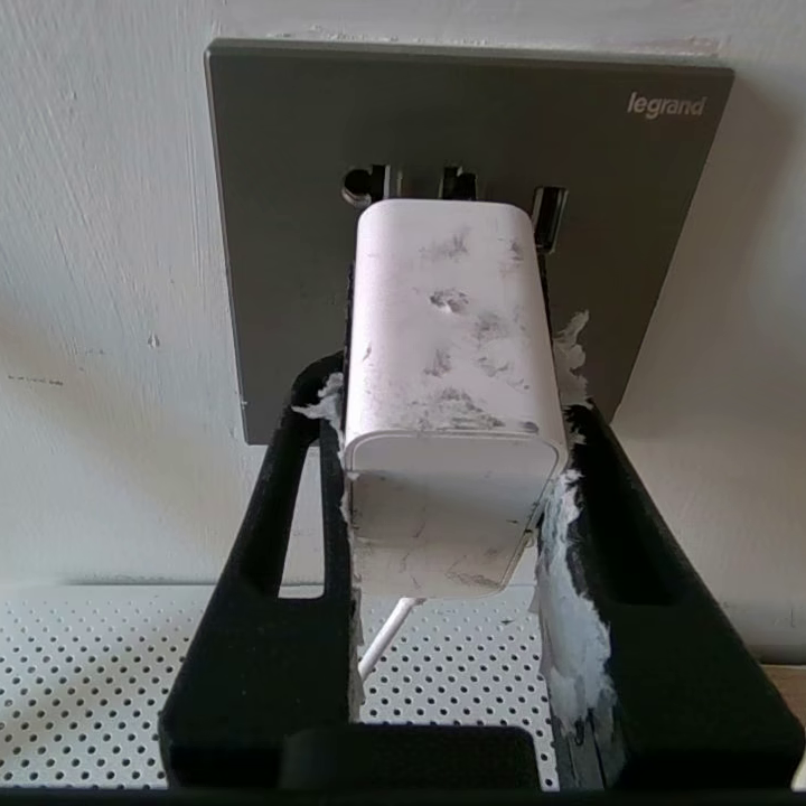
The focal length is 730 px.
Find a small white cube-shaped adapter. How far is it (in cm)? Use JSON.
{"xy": [453, 457], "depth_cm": 9.9}
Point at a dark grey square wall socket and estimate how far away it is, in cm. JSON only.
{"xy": [349, 121], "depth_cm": 12.4}
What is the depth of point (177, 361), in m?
0.17
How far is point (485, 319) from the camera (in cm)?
10.6
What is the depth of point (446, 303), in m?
0.11
